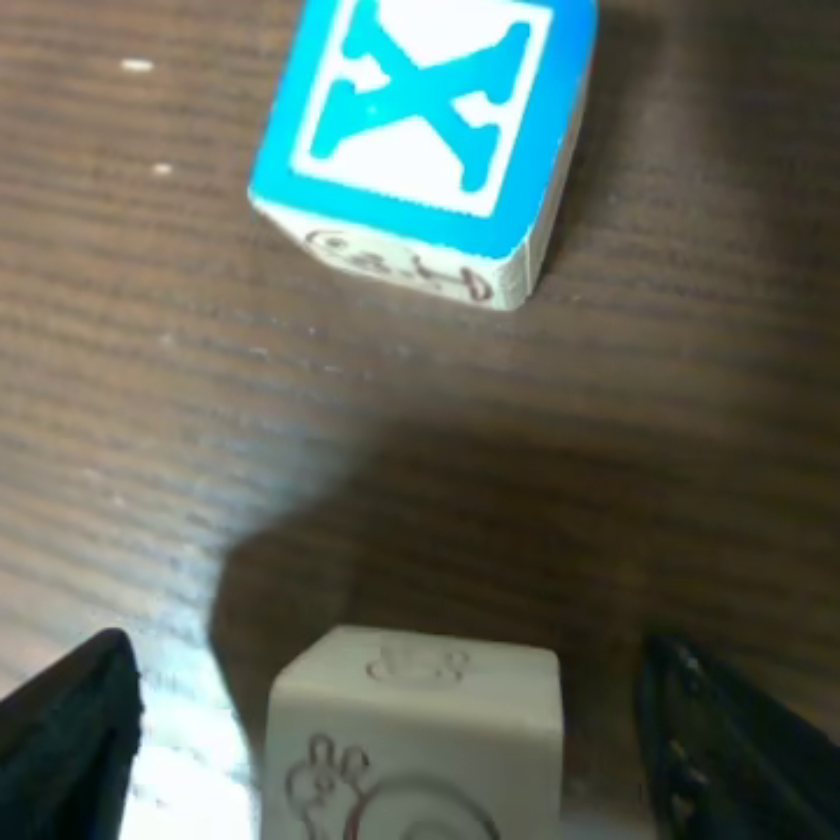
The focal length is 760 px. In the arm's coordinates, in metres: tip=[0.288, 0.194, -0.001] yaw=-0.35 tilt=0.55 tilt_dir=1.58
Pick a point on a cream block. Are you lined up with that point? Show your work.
Cream block: at (416, 729)
Going straight down, the gripper lands at: (371, 694)
Gap right in the picture: about 0.009 m
Gap up in the picture: about 0.002 m
Picture right, in the arm's axes = (cos(yaw), sin(yaw)) = (cos(-0.35), sin(-0.35)) = (0.939, -0.343)
Picture up, in the arm's axes = (-sin(yaw), cos(yaw)) = (0.343, 0.939)
Move = gap right * picture right + gap up * picture up = 0.009 * (0.939, -0.343) + 0.002 * (0.343, 0.939) = (0.009, -0.001) m
Target = tip + move = (0.288, 0.194) + (0.009, -0.001) = (0.297, 0.193) m
Length of the move = sqrt(0.009^2 + (-0.001)^2) = 0.009 m
Lined up (within 0.02 m)? 0.009 < 0.02, so yes
